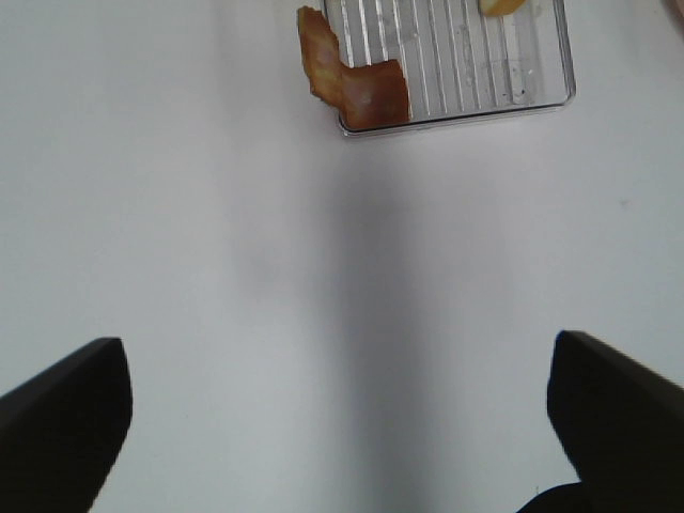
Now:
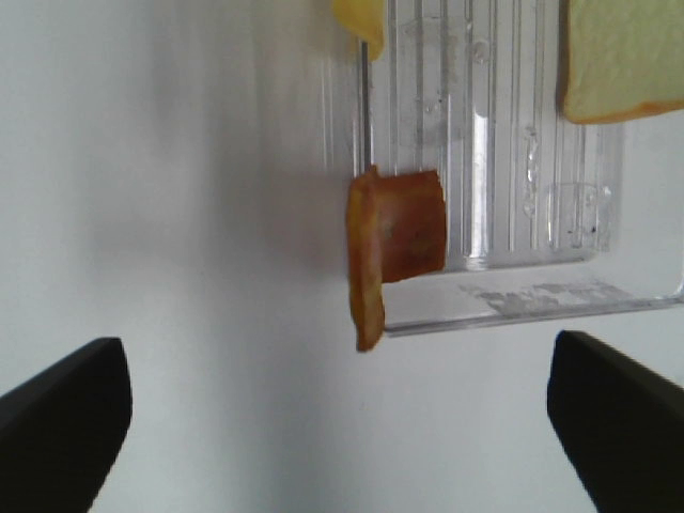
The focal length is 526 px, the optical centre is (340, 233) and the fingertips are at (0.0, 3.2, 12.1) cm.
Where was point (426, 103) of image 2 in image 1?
[385, 17]
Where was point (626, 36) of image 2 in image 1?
out of view
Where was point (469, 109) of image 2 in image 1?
[414, 17]
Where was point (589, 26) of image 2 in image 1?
out of view
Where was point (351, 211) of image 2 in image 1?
[299, 22]
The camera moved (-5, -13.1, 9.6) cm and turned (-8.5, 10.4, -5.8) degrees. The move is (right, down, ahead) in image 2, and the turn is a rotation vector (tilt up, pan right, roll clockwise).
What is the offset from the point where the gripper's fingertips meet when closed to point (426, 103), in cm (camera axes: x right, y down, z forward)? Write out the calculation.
Same point in image 1: (385, 17)
Lens distortion: small
Without the rotation = (385, 17) rotated by (8.5, -10.4, 5.8) degrees = (316, -79)
Disparity in y = -79 - 103 = -182 px
Pixels from centre = -79 - 233 = -312 px
Depth = (focal length · move down - pixels from centre · move ahead) / disparity = (526 · (-13.1) - (-312) · 9.6) / (-182) = (-6890.6 - (-2995.2)) / (-182) = -3895.4 / (-182) = 21.4 cm
Right of the camera = (x - centre x) · depth / focal length = (426 - 340) · 21.4 / 526 = 3.5 cm
Down from the camera = (y - centre y) · depth / focal length = (103 - 233) · 21.4 / 526 = -5.3 cm
Offset = (right, down, depth) - fingertips = (3.5, -5.3, 21.4) - (0.0, 3.2, 12.1) = (3.5, -8.5, 9.3) cm
If I closed now, would that point be between the fingertips? no
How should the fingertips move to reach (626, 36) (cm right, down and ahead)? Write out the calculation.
Same point in image 1: out of view, so can't triangulate
Depth by eye ≈ 19.7 cm
Right of the camera = (x - centre x) · depth / focal length = (626 - 340) · 19.7 / 526 = 10.7 cm
Down from the camera = (y - centre y) · depth / focal length = (36 - 233) · 19.7 / 526 = -7.4 cm
Offset = (right, down, depth) - fingertips = (10.7, -7.4, 19.7) - (0.0, 3.2, 12.1) = (10.7, -10.6, 7.6) cm
If I closed now, would that point be between the fingertips? no
